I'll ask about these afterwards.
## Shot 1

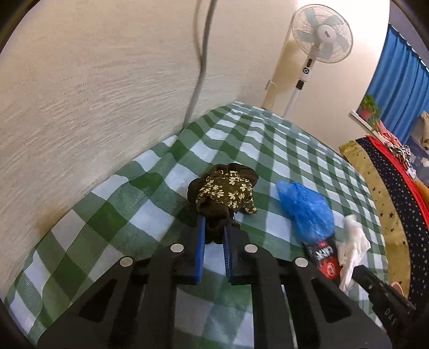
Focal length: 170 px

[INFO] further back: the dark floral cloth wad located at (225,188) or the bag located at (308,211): the bag
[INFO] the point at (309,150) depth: 35 cm
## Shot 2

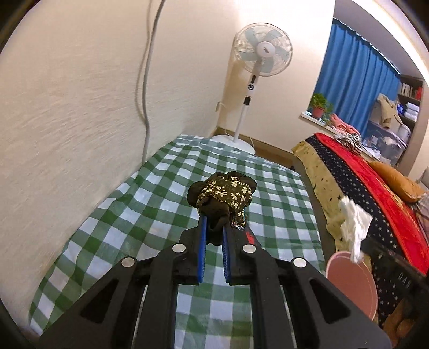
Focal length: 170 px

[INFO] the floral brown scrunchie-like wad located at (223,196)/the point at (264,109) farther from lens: the point at (264,109)
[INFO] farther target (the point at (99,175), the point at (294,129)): the point at (294,129)
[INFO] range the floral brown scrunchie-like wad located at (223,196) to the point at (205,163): 36 cm
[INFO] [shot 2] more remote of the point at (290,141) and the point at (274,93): the point at (290,141)
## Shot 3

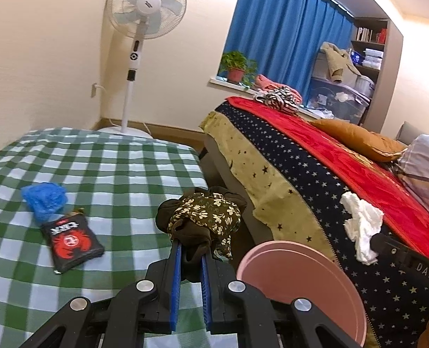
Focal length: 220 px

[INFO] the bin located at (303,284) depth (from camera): 36 cm
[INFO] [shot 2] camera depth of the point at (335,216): 52 cm
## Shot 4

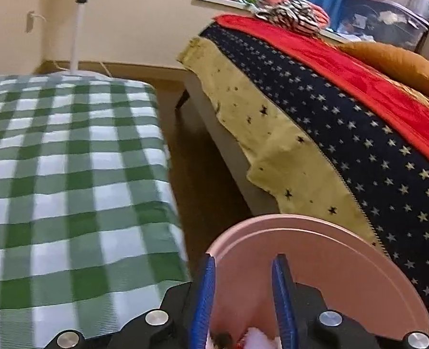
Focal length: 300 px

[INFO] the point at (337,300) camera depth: 33 cm
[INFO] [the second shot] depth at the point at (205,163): 48 cm
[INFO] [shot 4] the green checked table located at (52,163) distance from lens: 28 cm
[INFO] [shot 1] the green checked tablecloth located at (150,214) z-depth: 13 cm
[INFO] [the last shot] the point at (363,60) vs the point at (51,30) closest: the point at (363,60)
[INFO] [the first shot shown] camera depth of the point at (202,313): 9 cm
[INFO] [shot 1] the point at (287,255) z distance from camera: 14 cm
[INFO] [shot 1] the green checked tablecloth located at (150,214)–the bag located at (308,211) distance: 16 cm
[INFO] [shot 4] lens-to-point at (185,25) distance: 141 cm
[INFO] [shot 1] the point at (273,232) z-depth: 16 cm
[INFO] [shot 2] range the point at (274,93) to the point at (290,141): 51 cm
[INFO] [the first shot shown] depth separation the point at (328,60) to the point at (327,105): 37 cm
